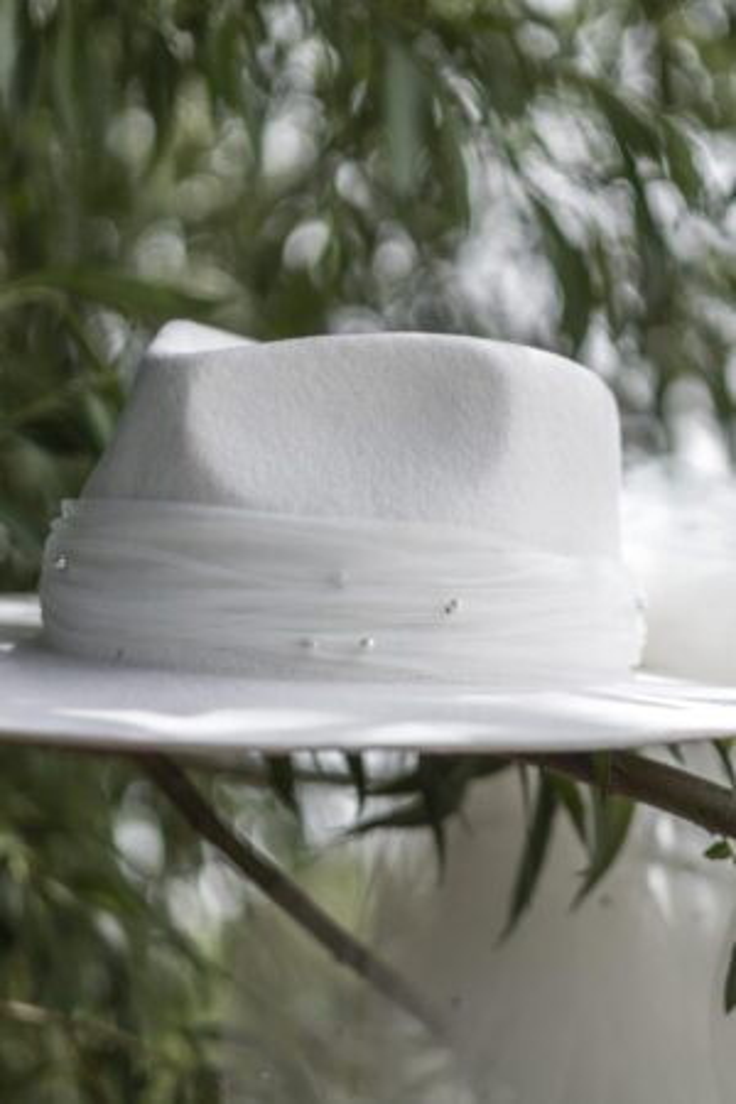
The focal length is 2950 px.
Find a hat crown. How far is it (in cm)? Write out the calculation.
Position in the image: (376, 435)
Edges: (126, 415), (617, 455)
Span in the image = √((617 - 126)² + (455 - 415)²) = 493 px
Real span ≈ 16.0 cm
Distance = focal length × real span / span in the image = 2950 × 16.0 / 493 = 95.7 cm
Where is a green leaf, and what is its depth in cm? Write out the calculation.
Position in the image: (533, 852)
Edges: (509, 933), (550, 778)
Span in the image = √((550 - 509)² + (933 - 778)²) = 160 px
Real span ≈ 6.0 cm
Distance = focal length × real span / span in the image = 2950 × 6.0 / 160 = 110.6 cm
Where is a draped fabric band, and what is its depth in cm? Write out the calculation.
Position in the image: (332, 597)
Edges: (42, 577), (641, 626)
Span in the image = √((641 - 42)² + (626 - 577)²) = 601 px
Real span ≈ 18.9 cm
Distance = focal length × real span / span in the image = 2950 × 18.9 / 601 = 92.8 cm
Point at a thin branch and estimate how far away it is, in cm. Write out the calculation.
Position in the image: (285, 891)
Edges: (138, 756), (442, 1036)
Span in the image = √((442 - 138)² + (1036 - 756)²) = 413 px
Real span ≈ 16.0 cm
Distance = focal length × real span / span in the image = 2950 × 16.0 / 413 = 114.3 cm
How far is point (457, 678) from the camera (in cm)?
92.4
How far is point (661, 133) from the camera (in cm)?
120.0
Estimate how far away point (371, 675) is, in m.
0.918
